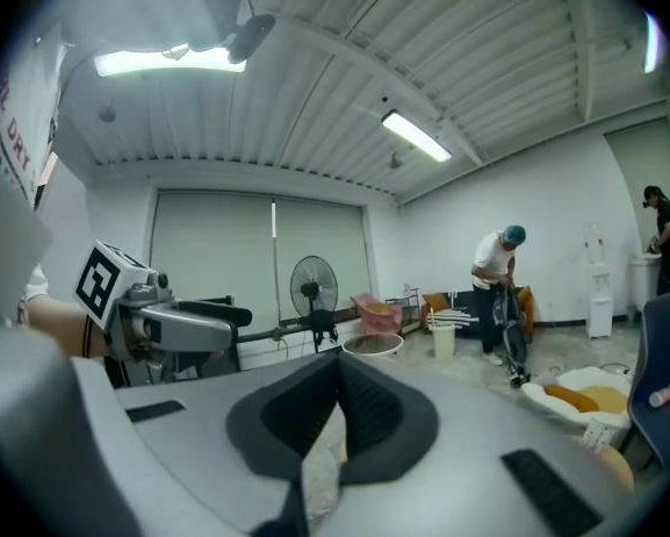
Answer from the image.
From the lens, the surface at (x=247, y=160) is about 2.170 meters away.
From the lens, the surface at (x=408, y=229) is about 3.720 meters away.
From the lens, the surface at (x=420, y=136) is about 1.509 meters away.
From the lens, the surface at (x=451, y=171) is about 2.603 meters away.
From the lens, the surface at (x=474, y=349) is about 1.813 meters away.
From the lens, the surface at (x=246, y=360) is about 1.988 meters away.
